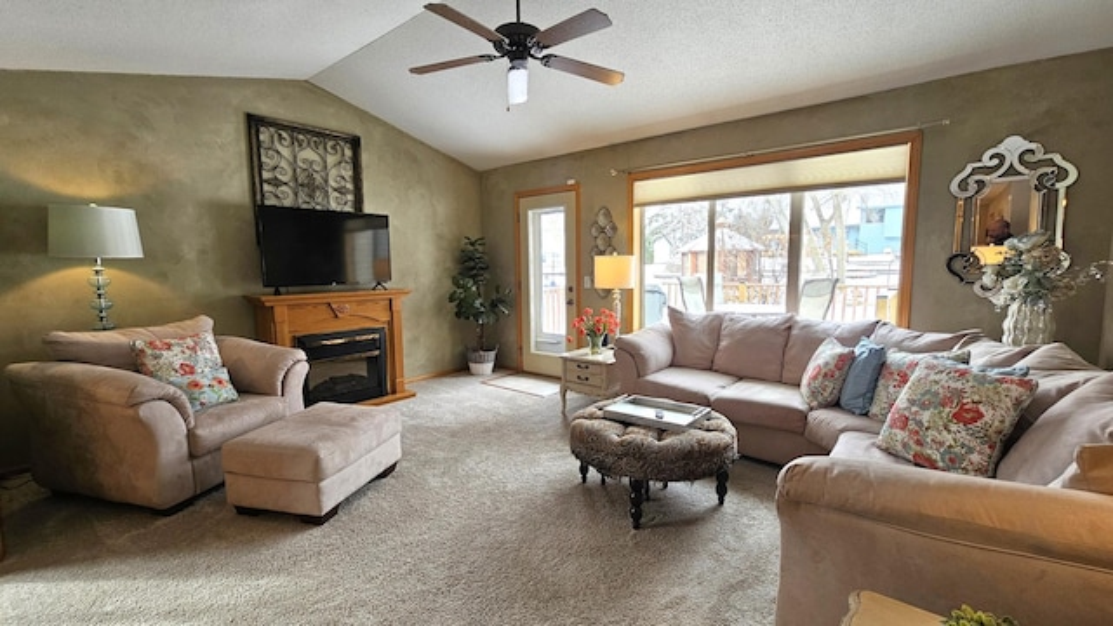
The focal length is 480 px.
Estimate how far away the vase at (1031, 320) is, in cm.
259.6
